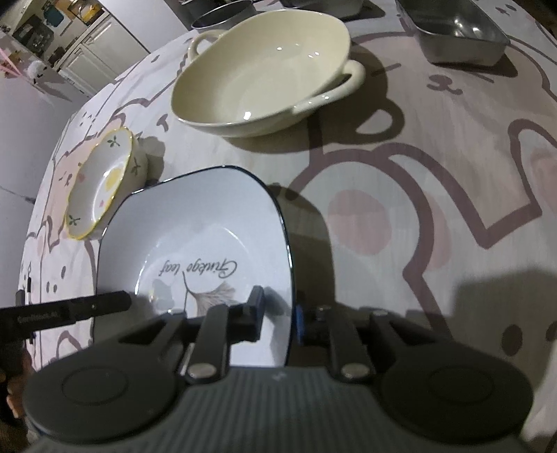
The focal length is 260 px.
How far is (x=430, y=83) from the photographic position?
17.3 cm

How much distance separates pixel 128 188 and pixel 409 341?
26.1cm

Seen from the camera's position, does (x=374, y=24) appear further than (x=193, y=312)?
Yes

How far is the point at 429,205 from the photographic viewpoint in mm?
151

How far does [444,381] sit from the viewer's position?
46mm

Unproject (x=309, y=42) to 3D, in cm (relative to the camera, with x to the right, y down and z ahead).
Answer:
(3.2, -20.4, 21.3)

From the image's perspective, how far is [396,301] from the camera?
14.4 cm

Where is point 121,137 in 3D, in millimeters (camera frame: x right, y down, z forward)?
(-199, -126, 267)

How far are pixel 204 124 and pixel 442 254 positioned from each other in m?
0.19

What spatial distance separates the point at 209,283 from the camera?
0.594 ft

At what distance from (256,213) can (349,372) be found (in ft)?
0.38

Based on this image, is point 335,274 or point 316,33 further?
point 316,33

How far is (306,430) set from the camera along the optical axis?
0.04m

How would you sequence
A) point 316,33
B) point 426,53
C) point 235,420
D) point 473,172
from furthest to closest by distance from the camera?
point 316,33
point 426,53
point 473,172
point 235,420

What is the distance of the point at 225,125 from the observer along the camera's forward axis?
165 millimetres

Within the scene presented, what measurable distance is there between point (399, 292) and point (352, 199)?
7.0 cm

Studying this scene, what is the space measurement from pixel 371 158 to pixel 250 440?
183 millimetres

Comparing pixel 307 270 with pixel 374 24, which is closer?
pixel 307 270

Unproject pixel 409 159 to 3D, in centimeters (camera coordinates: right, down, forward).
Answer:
(9.5, -5.6, 16.4)

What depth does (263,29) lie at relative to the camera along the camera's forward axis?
0.722 feet

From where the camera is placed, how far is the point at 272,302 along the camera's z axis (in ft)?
0.47

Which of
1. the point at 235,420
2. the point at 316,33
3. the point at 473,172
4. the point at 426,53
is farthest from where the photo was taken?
the point at 316,33

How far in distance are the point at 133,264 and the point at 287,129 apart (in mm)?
178
